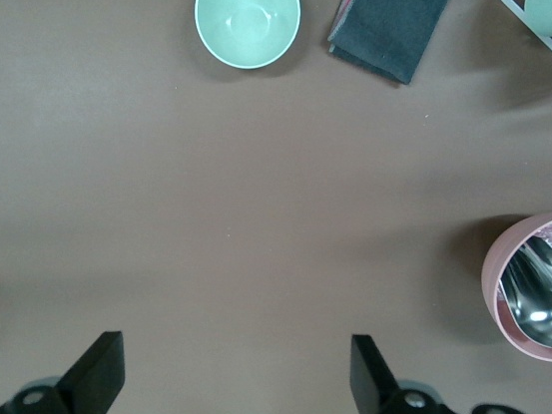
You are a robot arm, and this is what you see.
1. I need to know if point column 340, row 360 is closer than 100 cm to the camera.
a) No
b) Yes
b) Yes
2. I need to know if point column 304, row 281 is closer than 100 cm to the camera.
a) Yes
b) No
a) Yes
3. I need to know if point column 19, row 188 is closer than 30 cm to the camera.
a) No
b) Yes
a) No
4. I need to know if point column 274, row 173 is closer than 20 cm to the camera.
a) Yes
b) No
b) No
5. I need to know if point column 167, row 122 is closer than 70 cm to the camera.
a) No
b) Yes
b) Yes
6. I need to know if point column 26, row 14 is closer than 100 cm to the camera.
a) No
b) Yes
b) Yes
